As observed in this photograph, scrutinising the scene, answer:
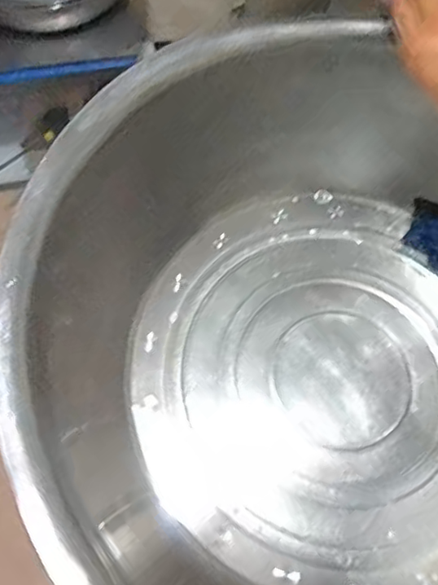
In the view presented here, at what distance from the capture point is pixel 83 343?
0.575m

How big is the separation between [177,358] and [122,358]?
5.7 cm

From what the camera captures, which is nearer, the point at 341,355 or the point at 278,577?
the point at 278,577

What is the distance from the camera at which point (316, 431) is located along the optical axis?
23.43 inches

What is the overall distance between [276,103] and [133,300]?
0.276 metres

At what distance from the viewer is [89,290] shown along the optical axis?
0.590 meters

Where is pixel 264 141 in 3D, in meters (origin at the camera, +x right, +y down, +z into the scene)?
(0.051, -0.173, 0.681)

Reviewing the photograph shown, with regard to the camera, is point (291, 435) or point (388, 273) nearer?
point (291, 435)

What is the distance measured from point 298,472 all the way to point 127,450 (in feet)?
0.563

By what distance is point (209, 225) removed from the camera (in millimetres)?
670

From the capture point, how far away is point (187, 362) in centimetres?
60.4

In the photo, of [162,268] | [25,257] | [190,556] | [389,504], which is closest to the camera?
[25,257]

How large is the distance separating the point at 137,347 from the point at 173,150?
8.73 inches

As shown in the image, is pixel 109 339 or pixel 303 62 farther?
pixel 303 62

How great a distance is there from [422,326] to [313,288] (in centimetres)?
12.6

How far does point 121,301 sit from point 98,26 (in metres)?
0.971

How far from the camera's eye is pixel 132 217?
62.9 cm

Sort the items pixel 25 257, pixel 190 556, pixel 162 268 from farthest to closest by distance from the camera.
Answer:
1. pixel 162 268
2. pixel 190 556
3. pixel 25 257

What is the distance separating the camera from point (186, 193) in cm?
66.2

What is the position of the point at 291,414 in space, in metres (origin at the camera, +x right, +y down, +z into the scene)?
(0.074, 0.126, 0.599)

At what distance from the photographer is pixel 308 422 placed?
598mm

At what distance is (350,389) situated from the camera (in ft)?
2.016

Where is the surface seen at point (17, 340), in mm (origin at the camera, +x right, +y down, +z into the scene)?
(-147, 36, 416)
